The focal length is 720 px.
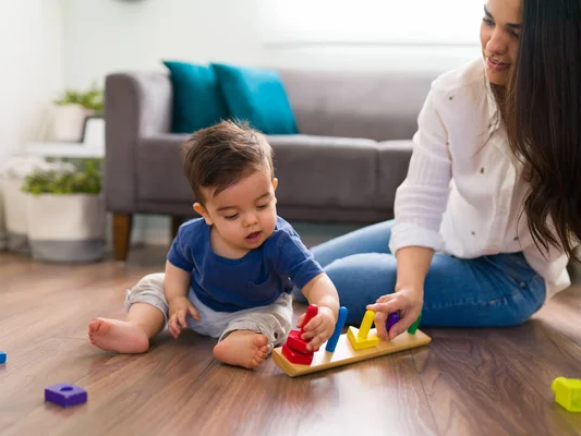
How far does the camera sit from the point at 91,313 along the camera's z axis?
161cm

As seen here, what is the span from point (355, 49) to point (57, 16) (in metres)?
1.36

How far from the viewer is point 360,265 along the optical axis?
1.60 meters

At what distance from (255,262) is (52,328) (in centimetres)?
46

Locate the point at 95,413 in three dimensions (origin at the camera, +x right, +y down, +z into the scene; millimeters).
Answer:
(-251, 251, 924)

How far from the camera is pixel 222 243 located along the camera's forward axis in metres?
1.31

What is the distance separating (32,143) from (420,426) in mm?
2495

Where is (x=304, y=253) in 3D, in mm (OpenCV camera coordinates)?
(25, 63, 1275)

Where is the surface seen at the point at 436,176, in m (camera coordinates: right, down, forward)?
(0.30, -0.09, 1.48)

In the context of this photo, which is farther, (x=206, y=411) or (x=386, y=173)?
(x=386, y=173)

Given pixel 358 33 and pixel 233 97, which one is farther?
pixel 358 33

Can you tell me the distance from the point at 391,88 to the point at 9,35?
156cm

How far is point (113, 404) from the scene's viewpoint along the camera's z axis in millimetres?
963

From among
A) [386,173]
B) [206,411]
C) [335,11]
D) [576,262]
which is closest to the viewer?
[206,411]

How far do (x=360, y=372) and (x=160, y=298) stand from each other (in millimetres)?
417

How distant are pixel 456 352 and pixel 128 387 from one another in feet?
2.03

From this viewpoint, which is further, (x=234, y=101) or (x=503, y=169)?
(x=234, y=101)

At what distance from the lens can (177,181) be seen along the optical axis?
7.95 feet

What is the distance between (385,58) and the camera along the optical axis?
3222 mm

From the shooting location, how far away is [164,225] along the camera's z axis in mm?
3299

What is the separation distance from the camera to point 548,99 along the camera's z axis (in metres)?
1.14

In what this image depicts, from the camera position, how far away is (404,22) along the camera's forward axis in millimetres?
3187

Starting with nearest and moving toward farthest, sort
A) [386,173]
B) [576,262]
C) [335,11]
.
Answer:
[576,262] → [386,173] → [335,11]
